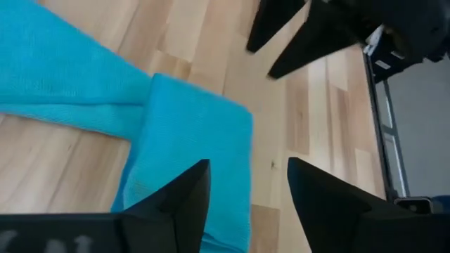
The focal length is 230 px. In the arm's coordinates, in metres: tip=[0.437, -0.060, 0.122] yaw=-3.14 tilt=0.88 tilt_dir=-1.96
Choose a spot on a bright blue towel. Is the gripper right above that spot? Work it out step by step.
Bright blue towel: at (71, 85)
Spot straight below the gripper: (182, 202)
Offset right in the picture ≈ -0.112 m
Offset up in the picture ≈ 0.092 m
Picture right, in the arm's axes = (cos(yaw), sin(yaw)) = (cos(-3.14), sin(-3.14)) = (-1.000, -0.002)
Picture up, in the arm's axes = (-sin(yaw), cos(yaw)) = (0.002, -1.000)
Move = offset right × picture right + offset up × picture up = -0.112 × (-1.000, -0.002) + 0.092 × (0.002, -1.000) = (0.112, -0.092) m
New position = tip + move = (0.437, -0.060) + (0.112, -0.092) = (0.549, -0.152) m
Distance to move = √(0.112² + (-0.092)²) = 0.145 m
Lined up (within 0.02 m)? 0.145 ≥ 0.02, so no
